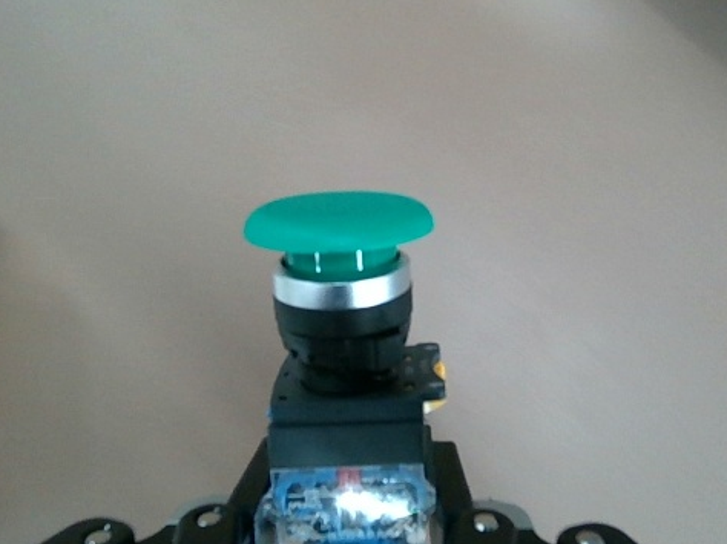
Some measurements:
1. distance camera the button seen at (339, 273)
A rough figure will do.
Around 12 centimeters.
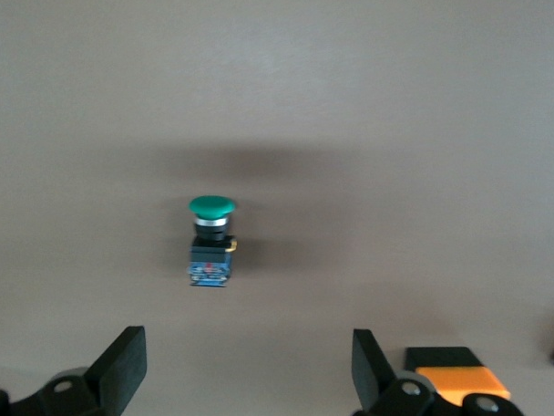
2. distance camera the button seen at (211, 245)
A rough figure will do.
Around 31 centimeters.
